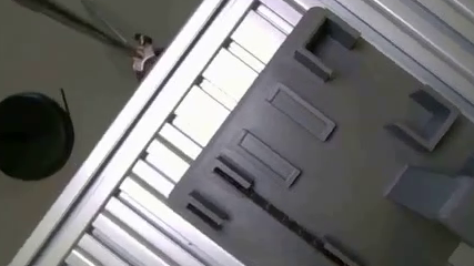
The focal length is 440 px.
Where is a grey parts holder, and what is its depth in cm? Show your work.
Position in the image: (294, 176)
Opposite edges: (240, 102), (447, 258)
Size in pixels = sqrt((447 - 240)^2 + (258 - 102)^2) = 259 px
True size ≈ 21.6 cm
Distance from the camera = focal length * true size / size in pixels = 440 * 21.6 / 259 = 36.7 cm
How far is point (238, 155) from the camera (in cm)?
35.8
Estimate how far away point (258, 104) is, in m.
0.358
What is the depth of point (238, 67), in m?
0.367
